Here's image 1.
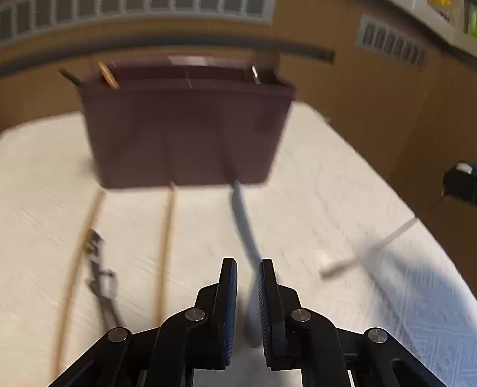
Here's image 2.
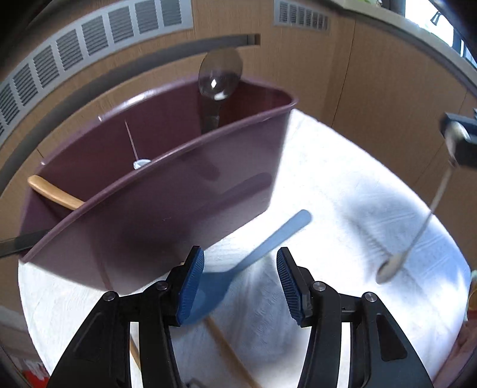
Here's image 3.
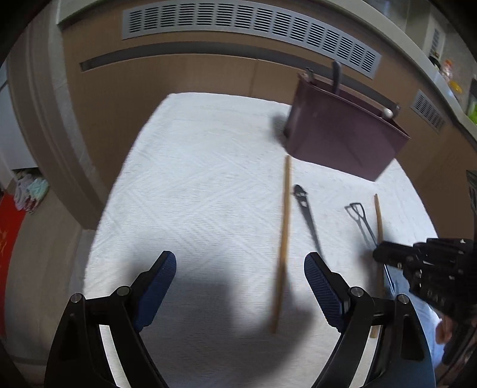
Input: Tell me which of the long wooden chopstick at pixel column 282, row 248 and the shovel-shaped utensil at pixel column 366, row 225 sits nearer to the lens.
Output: the long wooden chopstick
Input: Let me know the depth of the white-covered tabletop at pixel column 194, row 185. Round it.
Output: ~19 cm
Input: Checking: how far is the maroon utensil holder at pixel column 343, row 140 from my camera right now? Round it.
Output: ~21 cm
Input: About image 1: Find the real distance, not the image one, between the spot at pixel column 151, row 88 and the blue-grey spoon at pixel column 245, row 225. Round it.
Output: ~14 cm
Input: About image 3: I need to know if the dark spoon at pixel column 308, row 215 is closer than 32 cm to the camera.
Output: yep
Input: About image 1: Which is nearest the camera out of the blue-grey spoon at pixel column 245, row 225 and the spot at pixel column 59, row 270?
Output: the spot at pixel column 59, row 270
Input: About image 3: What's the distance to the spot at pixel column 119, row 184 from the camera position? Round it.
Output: ~17 cm
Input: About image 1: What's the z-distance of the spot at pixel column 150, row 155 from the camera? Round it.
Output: ~21 cm
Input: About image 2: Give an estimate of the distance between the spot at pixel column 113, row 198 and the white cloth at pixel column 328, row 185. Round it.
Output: ~20 cm
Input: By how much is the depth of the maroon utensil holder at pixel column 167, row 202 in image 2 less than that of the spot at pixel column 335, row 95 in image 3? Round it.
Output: 8 cm
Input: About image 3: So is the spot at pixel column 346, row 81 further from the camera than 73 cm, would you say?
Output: nope
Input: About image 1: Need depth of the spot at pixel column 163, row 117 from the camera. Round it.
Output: ~19 cm
